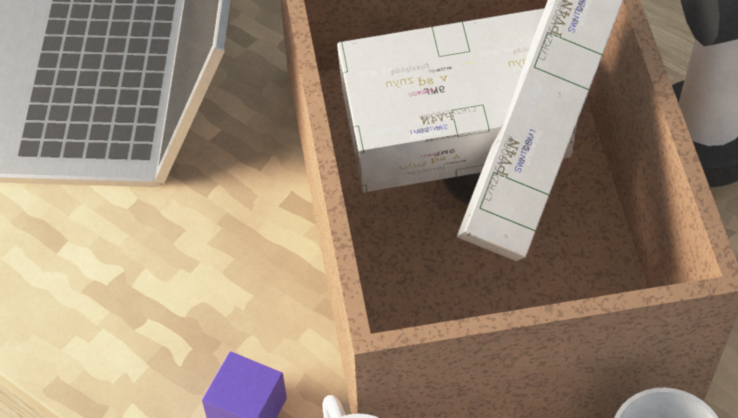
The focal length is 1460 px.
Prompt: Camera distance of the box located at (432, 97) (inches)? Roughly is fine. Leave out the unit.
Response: 41

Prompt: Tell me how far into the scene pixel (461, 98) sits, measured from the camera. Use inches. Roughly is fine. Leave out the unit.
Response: 41

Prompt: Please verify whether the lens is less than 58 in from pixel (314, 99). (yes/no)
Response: Yes.

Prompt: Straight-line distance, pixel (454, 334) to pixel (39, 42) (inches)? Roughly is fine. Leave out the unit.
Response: 21

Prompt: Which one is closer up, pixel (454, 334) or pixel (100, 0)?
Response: pixel (454, 334)

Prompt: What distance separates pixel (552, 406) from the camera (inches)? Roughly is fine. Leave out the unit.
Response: 41

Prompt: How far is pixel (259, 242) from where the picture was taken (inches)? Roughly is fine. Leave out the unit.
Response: 46

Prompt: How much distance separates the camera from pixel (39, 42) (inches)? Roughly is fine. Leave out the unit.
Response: 51

